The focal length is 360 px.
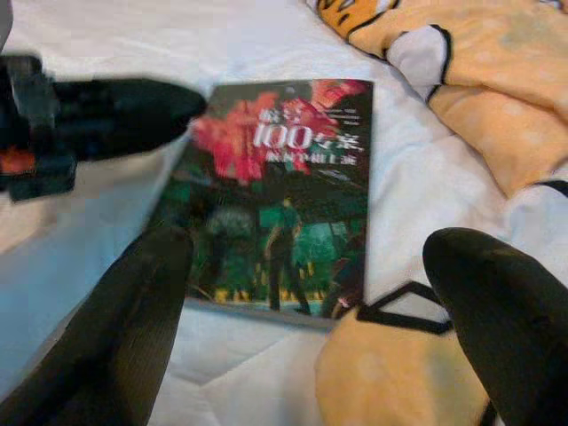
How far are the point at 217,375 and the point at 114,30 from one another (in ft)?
1.488

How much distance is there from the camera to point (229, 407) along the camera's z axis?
0.188 meters

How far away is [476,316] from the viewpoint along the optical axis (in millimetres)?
80

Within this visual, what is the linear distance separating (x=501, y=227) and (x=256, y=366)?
146 millimetres

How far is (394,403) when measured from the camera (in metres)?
0.146

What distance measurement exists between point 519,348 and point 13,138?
18.9cm

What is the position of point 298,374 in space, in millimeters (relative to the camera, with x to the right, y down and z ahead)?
(8, 84, 184)

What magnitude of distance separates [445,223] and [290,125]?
0.133m

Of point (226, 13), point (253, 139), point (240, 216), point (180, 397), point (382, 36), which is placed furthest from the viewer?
point (226, 13)

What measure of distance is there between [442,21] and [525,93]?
0.398 feet

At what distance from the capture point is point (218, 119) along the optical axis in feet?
0.954

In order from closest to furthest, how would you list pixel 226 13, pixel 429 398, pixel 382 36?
1. pixel 429 398
2. pixel 382 36
3. pixel 226 13

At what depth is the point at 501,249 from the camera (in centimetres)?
7.8

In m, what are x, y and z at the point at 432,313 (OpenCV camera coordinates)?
(0.068, 0.047, 0.161)

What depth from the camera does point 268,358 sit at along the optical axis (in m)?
0.191

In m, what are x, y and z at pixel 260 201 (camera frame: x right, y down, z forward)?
(-0.014, -0.006, 0.234)

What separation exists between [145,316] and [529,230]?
0.181 meters

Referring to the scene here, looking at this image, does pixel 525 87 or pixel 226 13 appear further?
pixel 226 13

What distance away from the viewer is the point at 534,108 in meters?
0.236

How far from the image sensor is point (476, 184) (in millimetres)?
241

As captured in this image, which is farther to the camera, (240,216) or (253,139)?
(253,139)

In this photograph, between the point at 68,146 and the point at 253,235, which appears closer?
the point at 68,146

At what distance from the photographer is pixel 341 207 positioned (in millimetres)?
224
